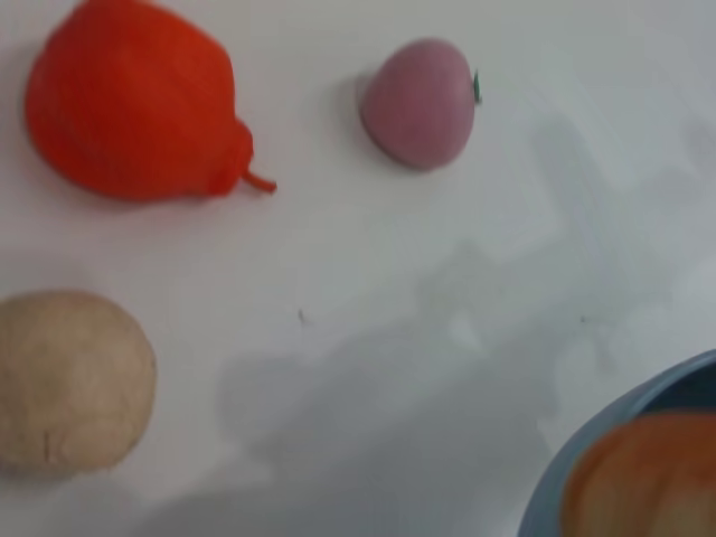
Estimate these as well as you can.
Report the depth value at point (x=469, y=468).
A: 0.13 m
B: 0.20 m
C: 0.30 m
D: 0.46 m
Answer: C
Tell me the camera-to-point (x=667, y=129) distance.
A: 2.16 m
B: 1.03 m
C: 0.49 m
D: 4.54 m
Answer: C
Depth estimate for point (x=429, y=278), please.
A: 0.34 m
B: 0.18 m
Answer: A
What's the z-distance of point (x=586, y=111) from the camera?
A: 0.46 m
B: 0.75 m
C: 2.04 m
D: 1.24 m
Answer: A
